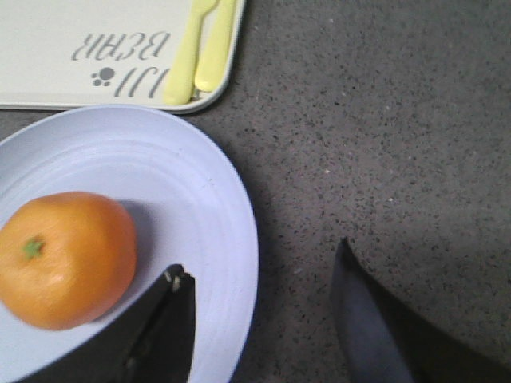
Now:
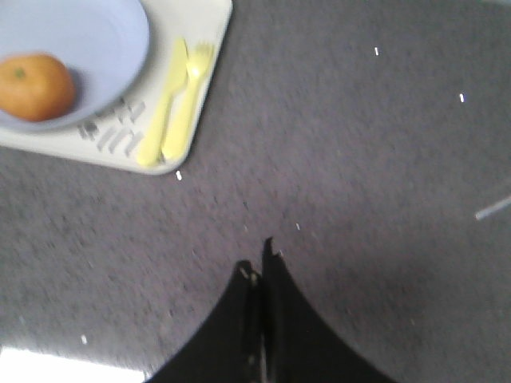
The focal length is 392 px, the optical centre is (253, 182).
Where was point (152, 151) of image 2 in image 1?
[183, 85]
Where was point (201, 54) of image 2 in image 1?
out of view
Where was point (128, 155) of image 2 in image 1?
[151, 96]
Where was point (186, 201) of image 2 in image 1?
[235, 144]
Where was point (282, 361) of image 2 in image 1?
on the gripper
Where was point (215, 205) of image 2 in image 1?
[277, 144]
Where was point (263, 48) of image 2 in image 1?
out of view
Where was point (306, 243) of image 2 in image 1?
[426, 179]
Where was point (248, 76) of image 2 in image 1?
out of view
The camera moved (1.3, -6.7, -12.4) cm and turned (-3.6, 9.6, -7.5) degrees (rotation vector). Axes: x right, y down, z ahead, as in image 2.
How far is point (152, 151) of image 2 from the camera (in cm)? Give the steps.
Match in image 1: (183, 85)
Lens distortion: small
With the camera's turn undone = (183, 85) rotated by (3.6, -9.6, 7.5) degrees = (127, 40)
Shift in y = 40 - 151 = -111 px
Pixels from centre = 40 - 182 = -142 px
Depth = (focal length × move down - pixels from centre × move ahead) / shift = (392 × (-6.7) - (-142) × (-12.4)) / (-111) = (-2626.4 - 1760.8) / (-111) = -4387.2 / (-111) = 39.5 cm
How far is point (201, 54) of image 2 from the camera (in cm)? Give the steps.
Match in image 1: out of view, so can't triangulate
Depth by eye ≈ 43.9 cm
